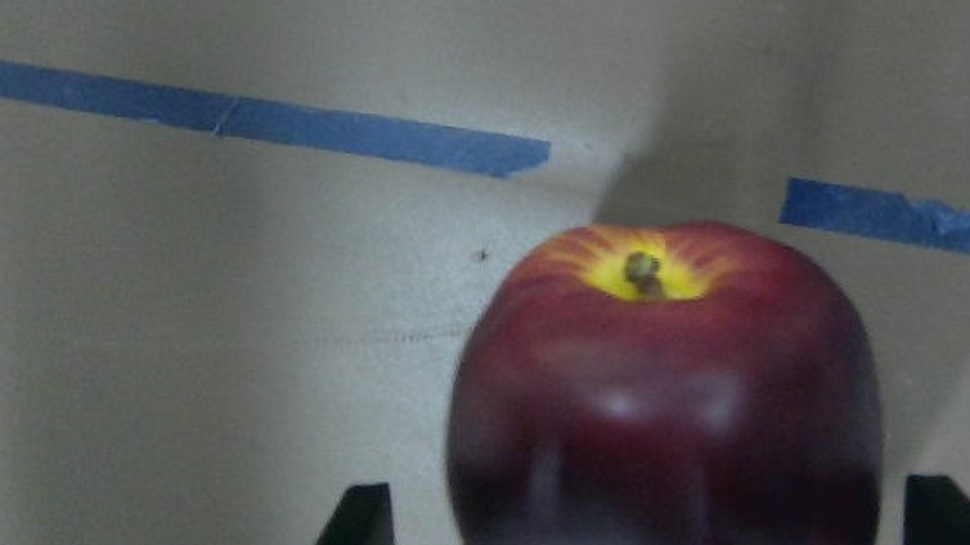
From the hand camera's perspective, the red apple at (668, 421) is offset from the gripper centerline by 28 millimeters up.
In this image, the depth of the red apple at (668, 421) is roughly 123 millimeters.
